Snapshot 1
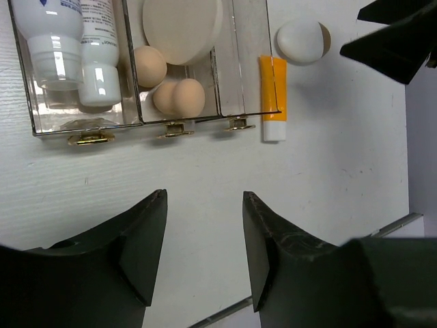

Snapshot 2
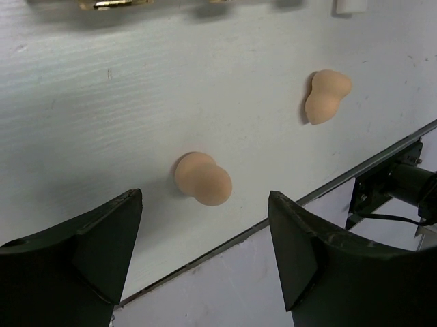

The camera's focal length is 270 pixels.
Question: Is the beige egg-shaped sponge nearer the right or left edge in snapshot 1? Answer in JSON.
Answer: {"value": "left"}

